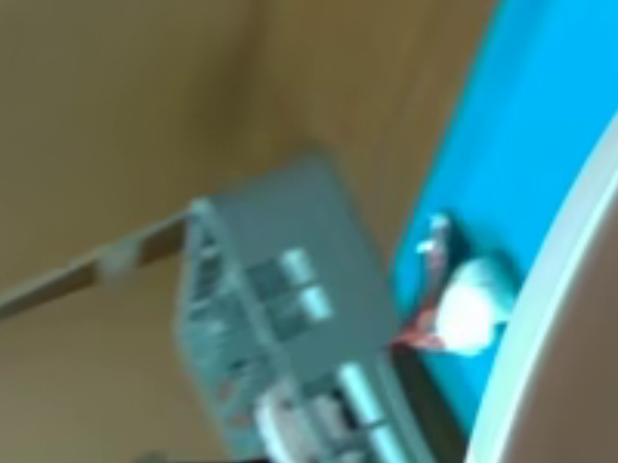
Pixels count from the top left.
The range from the camera to the point at (75, 288) is 1.370 metres.
The range from the camera to the point at (458, 307) is 0.568 metres.
The range from the camera to the point at (106, 109) is 0.847 metres.
The range from the camera to the point at (372, 35) is 0.634 metres.
The range from the camera to the point at (458, 341) is 0.588 metres.
The range from the camera to the point at (261, 60) is 0.869 metres.
The photo places the point at (474, 211) at a depth of 0.586 metres.
The point at (372, 35) and the point at (75, 288) sit about 0.834 metres from each other.
